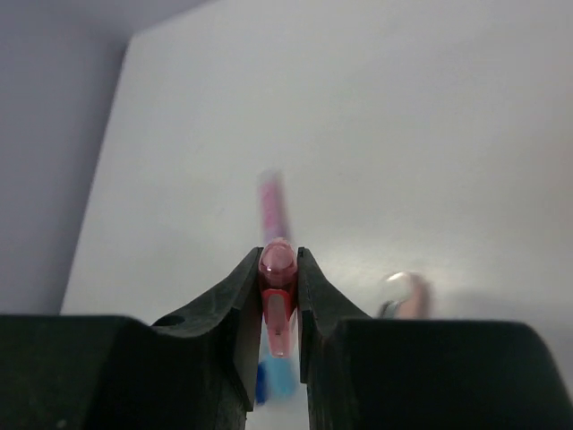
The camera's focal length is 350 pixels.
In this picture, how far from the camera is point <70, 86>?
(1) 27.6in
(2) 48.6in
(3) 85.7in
(1) 27.6in
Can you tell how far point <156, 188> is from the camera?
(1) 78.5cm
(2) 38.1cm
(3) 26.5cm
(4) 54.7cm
(4) 54.7cm
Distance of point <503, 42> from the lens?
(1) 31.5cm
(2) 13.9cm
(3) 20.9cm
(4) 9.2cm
(1) 31.5cm
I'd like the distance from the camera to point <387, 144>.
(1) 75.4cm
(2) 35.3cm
(2) 35.3cm
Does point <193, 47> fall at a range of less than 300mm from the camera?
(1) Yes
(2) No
(2) No
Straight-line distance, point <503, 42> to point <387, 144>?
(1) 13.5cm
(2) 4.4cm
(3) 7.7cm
(1) 13.5cm
